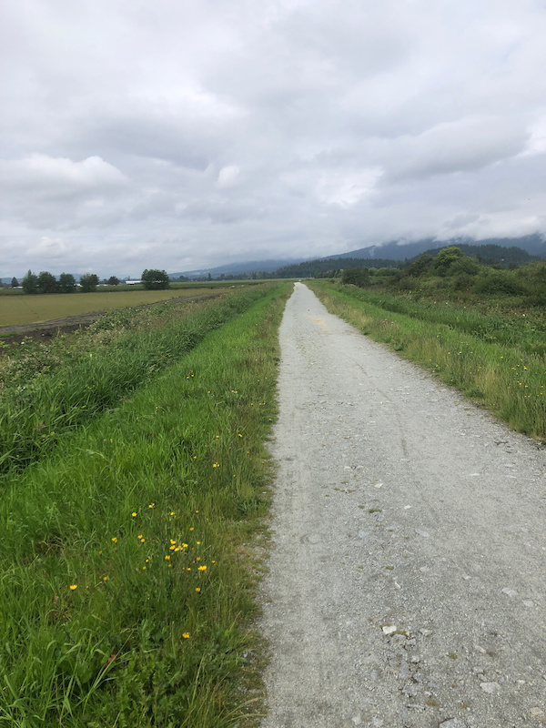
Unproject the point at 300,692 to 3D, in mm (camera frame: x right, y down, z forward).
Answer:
(155, 1831, 2043)

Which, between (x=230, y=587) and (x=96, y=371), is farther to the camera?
(x=96, y=371)

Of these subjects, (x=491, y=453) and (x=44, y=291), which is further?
(x=44, y=291)

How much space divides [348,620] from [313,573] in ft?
1.66

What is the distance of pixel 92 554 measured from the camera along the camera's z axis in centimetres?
295

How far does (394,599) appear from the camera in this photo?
2.64 meters

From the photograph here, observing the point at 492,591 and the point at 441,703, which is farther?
the point at 492,591

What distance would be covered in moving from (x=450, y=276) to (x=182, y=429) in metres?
45.6

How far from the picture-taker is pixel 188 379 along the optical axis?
8.12 m

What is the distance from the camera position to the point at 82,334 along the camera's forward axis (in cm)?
1518

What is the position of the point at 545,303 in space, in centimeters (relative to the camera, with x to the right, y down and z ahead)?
(1844, -409, 2477)

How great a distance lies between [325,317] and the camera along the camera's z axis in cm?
2228

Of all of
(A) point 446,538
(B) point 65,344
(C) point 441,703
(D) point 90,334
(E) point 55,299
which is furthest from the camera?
(E) point 55,299

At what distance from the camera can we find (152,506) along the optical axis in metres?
3.47

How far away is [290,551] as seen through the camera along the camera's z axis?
10.6 feet

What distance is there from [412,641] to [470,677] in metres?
0.34

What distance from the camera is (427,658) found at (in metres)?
2.17

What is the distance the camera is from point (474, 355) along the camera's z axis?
8.71 m

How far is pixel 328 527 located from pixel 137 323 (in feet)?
61.8

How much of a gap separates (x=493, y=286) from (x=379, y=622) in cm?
3414

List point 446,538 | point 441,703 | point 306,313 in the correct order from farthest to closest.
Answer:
point 306,313
point 446,538
point 441,703

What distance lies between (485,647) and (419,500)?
165 cm

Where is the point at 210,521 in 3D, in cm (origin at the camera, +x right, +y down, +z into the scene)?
(-59, 150, 347)
